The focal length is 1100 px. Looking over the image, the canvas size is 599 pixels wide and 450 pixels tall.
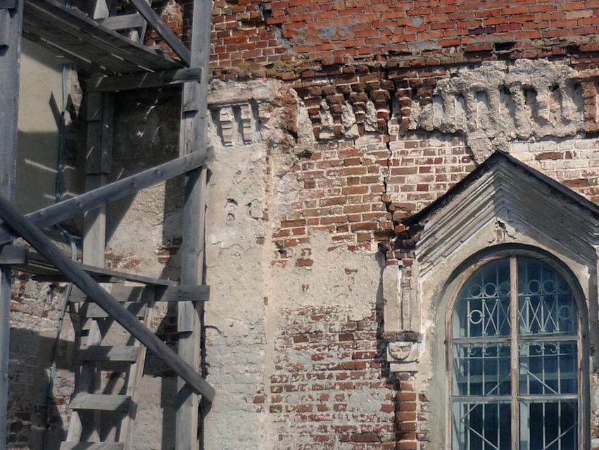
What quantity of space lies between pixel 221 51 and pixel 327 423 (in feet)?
10.0

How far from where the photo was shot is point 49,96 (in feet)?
29.9

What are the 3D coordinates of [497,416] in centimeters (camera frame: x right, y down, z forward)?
(141, 137, 776)

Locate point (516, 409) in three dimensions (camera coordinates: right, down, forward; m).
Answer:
(1.53, 1.31, 7.67)

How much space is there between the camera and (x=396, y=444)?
25.5ft

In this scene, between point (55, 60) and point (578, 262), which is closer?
point (578, 262)

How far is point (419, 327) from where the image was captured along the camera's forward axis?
788 centimetres

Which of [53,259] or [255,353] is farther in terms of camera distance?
[255,353]

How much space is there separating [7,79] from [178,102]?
2.51 metres

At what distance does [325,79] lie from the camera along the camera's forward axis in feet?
28.0

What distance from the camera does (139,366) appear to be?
8490mm

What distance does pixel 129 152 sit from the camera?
9166mm

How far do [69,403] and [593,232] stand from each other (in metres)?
4.07

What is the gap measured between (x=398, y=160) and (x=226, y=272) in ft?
5.14

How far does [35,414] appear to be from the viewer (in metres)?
8.69

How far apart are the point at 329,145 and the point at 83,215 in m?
2.11

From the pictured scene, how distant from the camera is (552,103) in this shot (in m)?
7.84

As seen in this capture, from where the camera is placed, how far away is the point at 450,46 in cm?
820

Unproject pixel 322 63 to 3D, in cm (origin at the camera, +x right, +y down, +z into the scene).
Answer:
(18, -124, 856)

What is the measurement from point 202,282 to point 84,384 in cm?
114
